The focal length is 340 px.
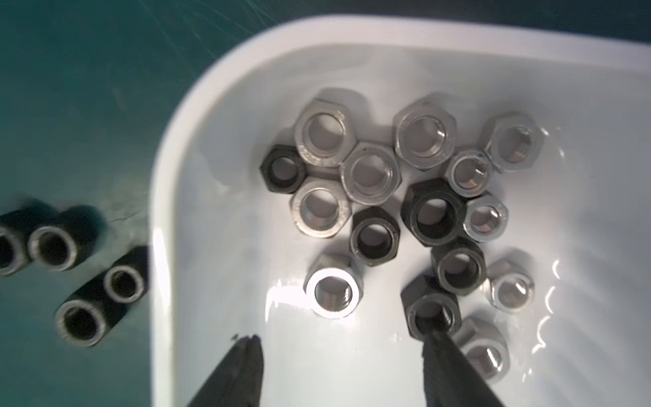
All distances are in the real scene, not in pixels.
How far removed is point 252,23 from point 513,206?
132 mm

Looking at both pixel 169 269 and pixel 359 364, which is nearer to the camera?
pixel 169 269

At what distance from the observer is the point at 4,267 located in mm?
157

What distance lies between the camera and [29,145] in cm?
15.2

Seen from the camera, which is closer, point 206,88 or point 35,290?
point 206,88

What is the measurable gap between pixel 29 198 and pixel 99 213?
0.107 ft

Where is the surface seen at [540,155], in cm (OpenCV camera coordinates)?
(9.1, -1.9, 13.8)

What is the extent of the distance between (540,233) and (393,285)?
68 mm

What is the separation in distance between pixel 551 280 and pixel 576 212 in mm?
31

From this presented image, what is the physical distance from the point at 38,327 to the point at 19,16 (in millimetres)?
136

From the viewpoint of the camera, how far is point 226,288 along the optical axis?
0.14m

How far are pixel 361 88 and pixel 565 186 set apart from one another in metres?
0.10

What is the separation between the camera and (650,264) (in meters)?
0.12

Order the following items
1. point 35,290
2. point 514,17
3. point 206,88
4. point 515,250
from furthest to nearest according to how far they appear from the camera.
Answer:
point 35,290
point 515,250
point 514,17
point 206,88

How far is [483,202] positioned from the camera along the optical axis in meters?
0.14

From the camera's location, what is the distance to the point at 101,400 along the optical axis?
0.602 ft

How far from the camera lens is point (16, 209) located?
0.16 m

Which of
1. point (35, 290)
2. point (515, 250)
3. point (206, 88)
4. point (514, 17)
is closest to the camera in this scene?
point (206, 88)

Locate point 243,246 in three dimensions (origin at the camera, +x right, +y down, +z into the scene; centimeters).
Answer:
(-3.5, 1.6, 14.5)

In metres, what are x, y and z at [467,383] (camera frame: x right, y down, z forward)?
(0.032, 0.037, 0.076)

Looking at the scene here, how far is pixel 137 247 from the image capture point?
16.1 cm

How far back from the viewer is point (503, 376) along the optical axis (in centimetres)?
15.2

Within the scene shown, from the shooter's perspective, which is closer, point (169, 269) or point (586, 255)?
point (169, 269)
